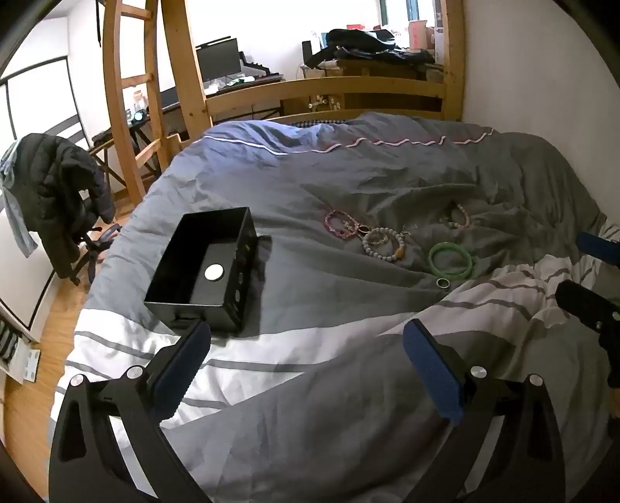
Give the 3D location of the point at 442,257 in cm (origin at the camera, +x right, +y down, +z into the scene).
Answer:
(21.2, -0.1, 33.5)

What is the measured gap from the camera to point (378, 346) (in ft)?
0.686

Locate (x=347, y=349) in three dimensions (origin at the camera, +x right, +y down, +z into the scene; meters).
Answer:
(0.042, 0.100, 0.246)

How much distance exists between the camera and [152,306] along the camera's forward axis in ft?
0.810

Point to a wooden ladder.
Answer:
(128, 97)

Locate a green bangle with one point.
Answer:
[452,260]

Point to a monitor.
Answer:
(219, 60)

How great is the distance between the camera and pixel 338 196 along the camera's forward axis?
0.423m

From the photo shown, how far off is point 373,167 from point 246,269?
0.341m

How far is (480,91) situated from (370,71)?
0.487 m

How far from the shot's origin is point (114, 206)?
1112 mm

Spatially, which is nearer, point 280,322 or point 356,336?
point 356,336

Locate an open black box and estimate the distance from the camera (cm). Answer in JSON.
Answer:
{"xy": [205, 271], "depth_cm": 35.1}

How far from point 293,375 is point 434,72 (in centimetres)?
120.4

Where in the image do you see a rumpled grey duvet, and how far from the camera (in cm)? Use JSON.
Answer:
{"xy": [349, 271], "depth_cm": 32.1}

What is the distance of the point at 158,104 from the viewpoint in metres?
0.608

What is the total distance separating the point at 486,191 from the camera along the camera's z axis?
1.360 feet

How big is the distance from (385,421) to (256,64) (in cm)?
217.4

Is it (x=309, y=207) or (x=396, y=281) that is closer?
(x=396, y=281)

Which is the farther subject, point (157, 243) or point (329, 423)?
point (157, 243)

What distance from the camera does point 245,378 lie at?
23.0cm

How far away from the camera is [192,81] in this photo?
607mm

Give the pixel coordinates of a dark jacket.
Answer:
(54, 182)
